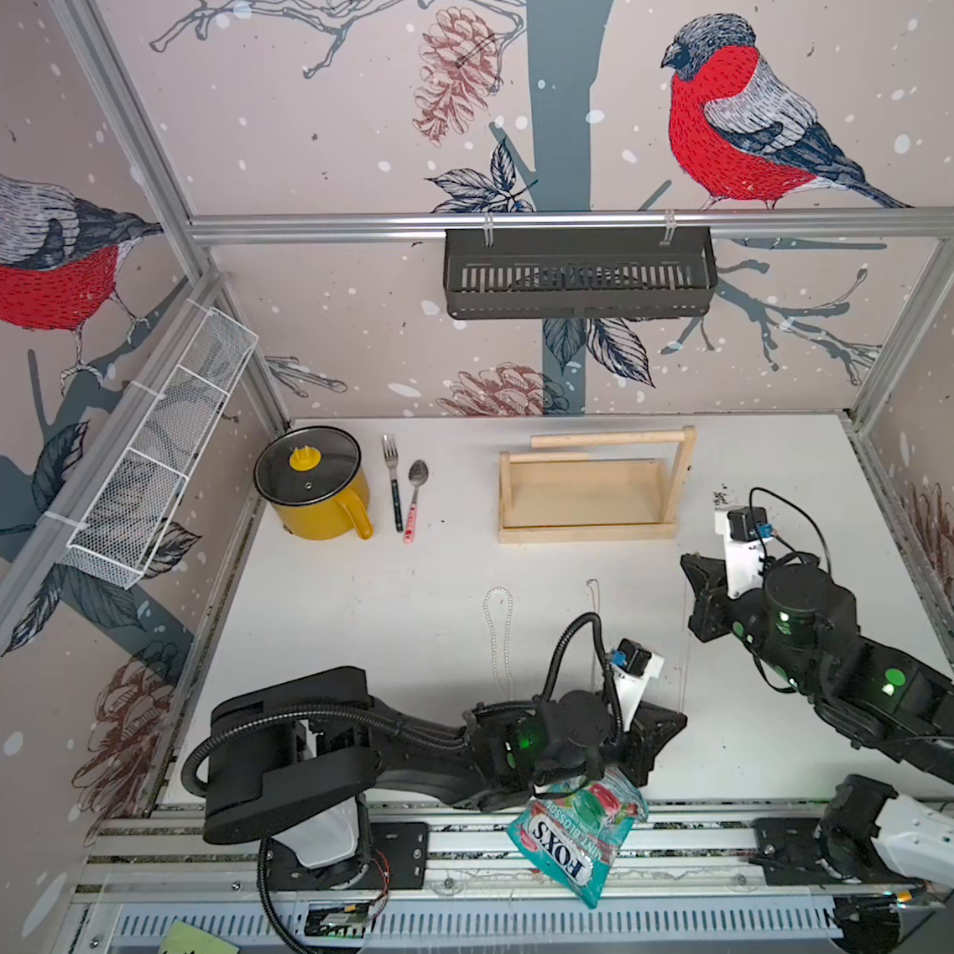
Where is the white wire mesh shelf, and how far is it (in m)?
(116, 542), 0.733 m
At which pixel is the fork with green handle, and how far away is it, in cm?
(388, 442), 117.8 cm
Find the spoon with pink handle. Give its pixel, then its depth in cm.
(419, 471), 113.0 cm
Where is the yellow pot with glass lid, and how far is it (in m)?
(317, 482), 0.976 m
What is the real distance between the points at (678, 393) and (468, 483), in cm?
45.0
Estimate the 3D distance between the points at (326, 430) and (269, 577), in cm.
26.2
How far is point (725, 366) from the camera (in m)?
1.19
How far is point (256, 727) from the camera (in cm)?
42.0
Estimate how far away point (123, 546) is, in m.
0.73
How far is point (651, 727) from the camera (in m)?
0.67
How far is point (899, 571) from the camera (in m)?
1.02
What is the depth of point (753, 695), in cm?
88.2
